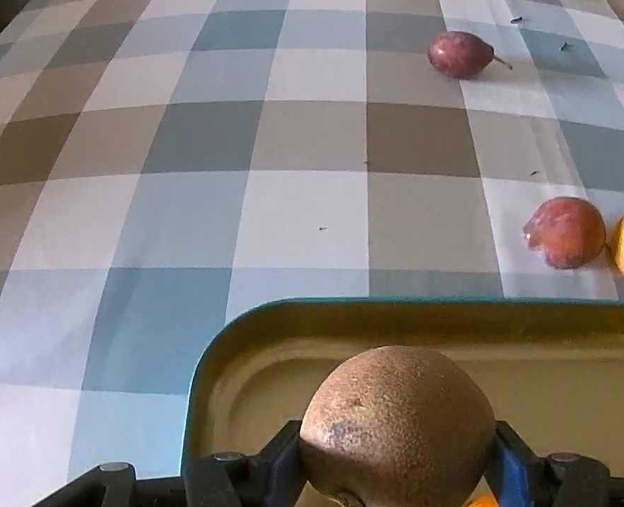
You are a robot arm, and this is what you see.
point (x=569, y=237) depth	22 centimetres
point (x=460, y=397) range from camera	12 centimetres
greater camera distance (point (x=134, y=367), point (x=227, y=32))	point (x=227, y=32)
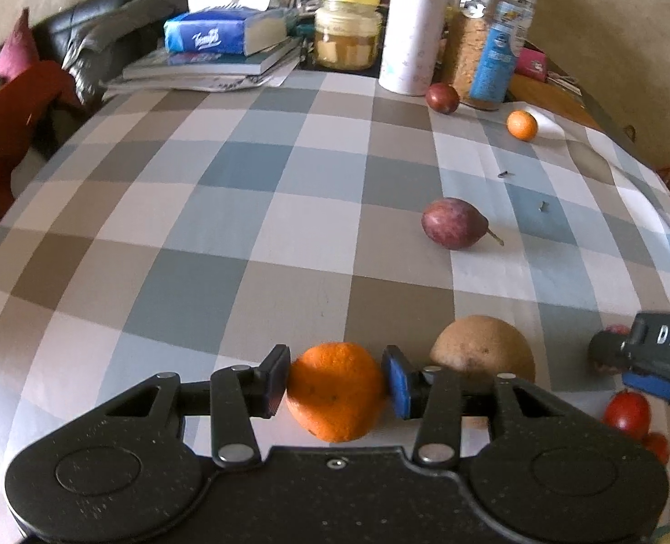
point (x=185, y=51) depth	39 centimetres
point (x=92, y=162) range from camera	26 centimetres
greater camera distance (point (x=336, y=177), point (x=607, y=170))	point (x=607, y=170)
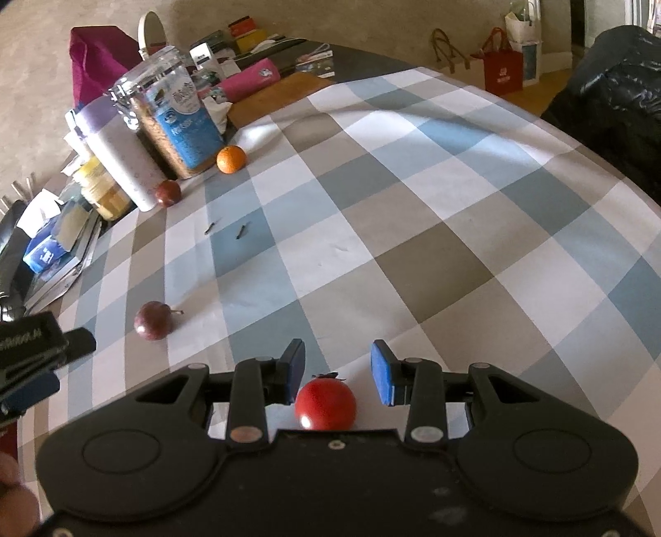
point (x=227, y=102) depth	48 centimetres
point (x=104, y=178) range from camera	36 centimetres
greater camera distance (point (x=169, y=297), point (x=232, y=159))	point (x=232, y=159)
